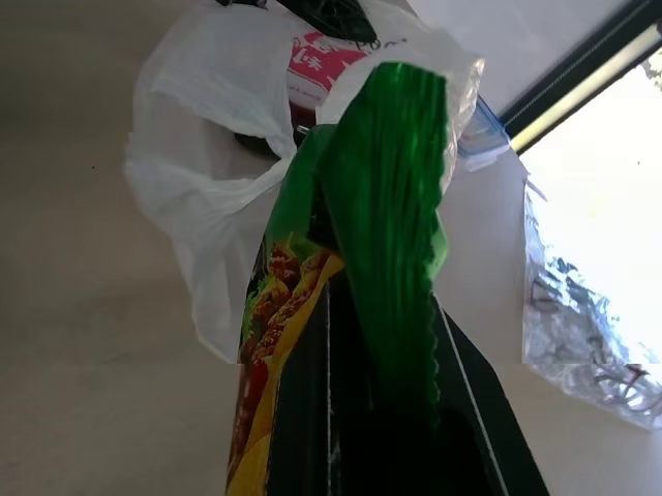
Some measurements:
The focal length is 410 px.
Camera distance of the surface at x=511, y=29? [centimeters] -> It's 85.8 centimeters away.
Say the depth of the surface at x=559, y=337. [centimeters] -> The depth is 46.2 centimeters.
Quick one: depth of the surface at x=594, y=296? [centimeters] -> Looks like 53.5 centimeters.
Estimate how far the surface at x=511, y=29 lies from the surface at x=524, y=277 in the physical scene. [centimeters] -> I get 63.6 centimeters.
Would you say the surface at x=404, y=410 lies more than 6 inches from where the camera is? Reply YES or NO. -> NO
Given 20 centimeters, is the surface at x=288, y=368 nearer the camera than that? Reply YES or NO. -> YES
